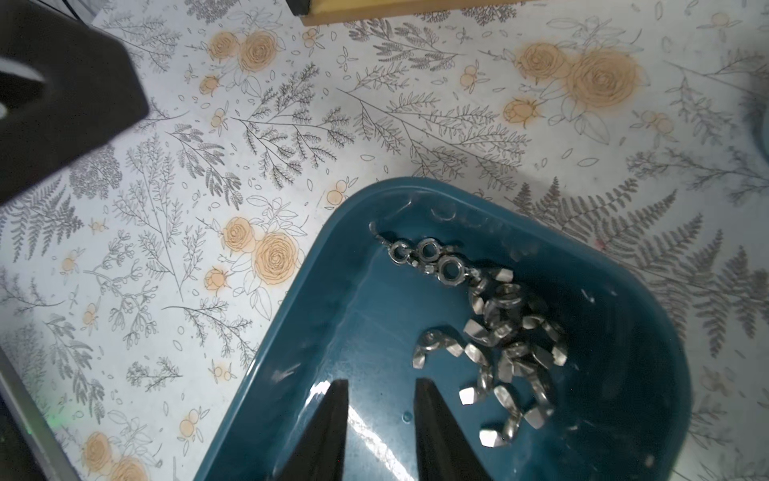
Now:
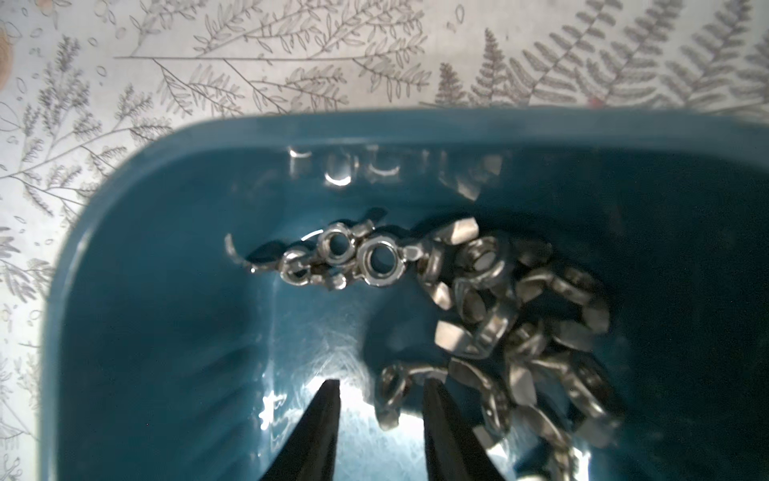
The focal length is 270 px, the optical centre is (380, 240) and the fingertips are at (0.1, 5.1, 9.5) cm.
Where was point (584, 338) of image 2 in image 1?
[548, 361]
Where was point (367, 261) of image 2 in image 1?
[442, 267]
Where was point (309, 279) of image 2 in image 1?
[407, 262]
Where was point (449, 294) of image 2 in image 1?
[482, 305]
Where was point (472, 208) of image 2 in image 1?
[514, 265]
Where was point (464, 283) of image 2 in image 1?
[494, 301]
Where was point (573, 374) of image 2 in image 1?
[537, 376]
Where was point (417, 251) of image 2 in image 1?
[476, 273]
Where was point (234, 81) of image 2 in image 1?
[403, 135]
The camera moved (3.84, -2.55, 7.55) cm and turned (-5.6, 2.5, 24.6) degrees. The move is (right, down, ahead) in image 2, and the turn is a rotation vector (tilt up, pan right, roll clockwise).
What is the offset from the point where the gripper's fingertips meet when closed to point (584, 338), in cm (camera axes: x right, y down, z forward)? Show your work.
In image 1: (548, 361)
Lens distortion: small, but non-square pixels can throw off triangulation
Estimated depth ≈ 9.0 cm
Right of the camera ≈ 6.8 cm
Down from the camera ≈ 3.1 cm
Offset = (right, down, depth) - fingertips = (6.8, 3.1, 9.0) - (0.1, 5.1, 9.5) = (6.7, -2.0, -0.5) cm
Between the fingers? no
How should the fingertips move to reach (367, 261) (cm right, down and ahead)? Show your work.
In image 1: (442, 267)
Lens distortion: small
Corrected for the turn = (442, 267) rotated by (5.6, -2.5, -24.6) degrees = (430, 216)
Parallax in x = 430 - 367 = 63 px
Pixels from centre = 430 - 380 = 50 px
Depth = (focal length * move right - pixels from centre * move ahead) / parallax = (270 * 3.84 - 50 * 7.55) / 63 = (1036.8 - 377.5) / 63 = 659.3 / 63 = 10.5 cm
Right of the camera = (x - centre x) * depth / focal length = (367 - 380) * 10.5 / 270 = -0.5 cm
Down from the camera = (y - centre y) * depth / focal length = (261 - 240) * 10.5 / 270 = 0.8 cm
Offset = (right, down, depth) - fingertips = (-0.5, 0.8, 10.5) - (0.1, 5.1, 9.5) = (-0.6, -4.3, 1.0) cm
Between the fingers? no
